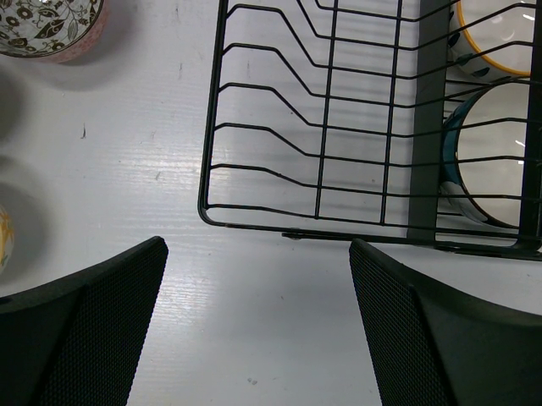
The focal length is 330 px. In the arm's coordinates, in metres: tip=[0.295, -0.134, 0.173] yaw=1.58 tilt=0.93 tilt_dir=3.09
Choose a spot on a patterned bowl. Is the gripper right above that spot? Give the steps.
Patterned bowl: pixel (46, 30)
Spot straight below the gripper: (249, 232)
Offset right in the image ≈ -0.187 m
Offset up in the image ≈ 0.182 m
Image right, in the arm's axes = (cos(yaw), sin(yaw)) = (cos(1.58), sin(1.58)) = (-0.009, 1.000)
Image up, in the arm's axes = (-sin(yaw), cos(yaw)) = (-1.000, -0.009)
Move = offset right × image right + offset up × image up = -0.187 × (-0.009, 1.000) + 0.182 × (-1.000, -0.009) = (-0.180, -0.189) m
New position = tip + move = (0.295, -0.134) + (-0.180, -0.189) = (0.115, -0.323) m
Length of the move = √((-0.180)² + (-0.189)²) = 0.261 m
Lined up (within 0.02 m)? 0.261 ≥ 0.02, so no
